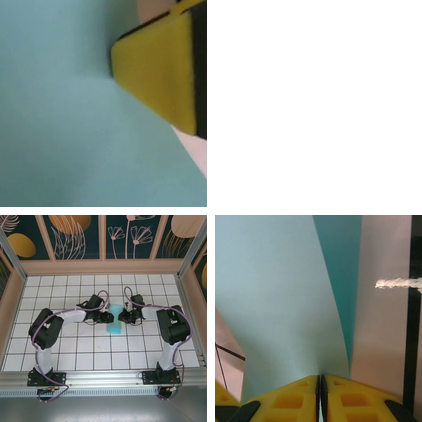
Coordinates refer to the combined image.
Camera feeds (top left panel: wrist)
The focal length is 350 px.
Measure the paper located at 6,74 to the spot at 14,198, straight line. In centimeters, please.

3.8 cm or so.

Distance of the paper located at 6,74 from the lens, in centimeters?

Around 10.6 cm.

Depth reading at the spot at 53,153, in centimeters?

11.7 cm.

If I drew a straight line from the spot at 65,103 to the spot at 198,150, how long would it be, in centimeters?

Looks like 7.5 cm.

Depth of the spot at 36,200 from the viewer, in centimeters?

About 11.4 cm from the camera.

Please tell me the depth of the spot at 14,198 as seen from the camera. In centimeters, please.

Roughly 11.0 cm from the viewpoint.

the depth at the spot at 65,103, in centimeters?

The camera is 11.9 cm from the spot at 65,103.

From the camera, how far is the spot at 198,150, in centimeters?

Roughly 16.3 cm.

